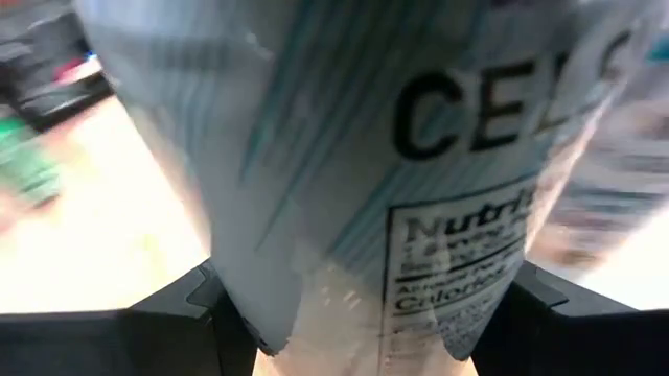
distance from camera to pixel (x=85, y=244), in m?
0.436 m
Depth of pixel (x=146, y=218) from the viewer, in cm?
45.1 cm
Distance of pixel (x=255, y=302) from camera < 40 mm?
No
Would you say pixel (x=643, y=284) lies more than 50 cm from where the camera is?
No
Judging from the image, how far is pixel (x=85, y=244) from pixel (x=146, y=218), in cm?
8.1 cm
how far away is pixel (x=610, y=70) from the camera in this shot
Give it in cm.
4.5 cm
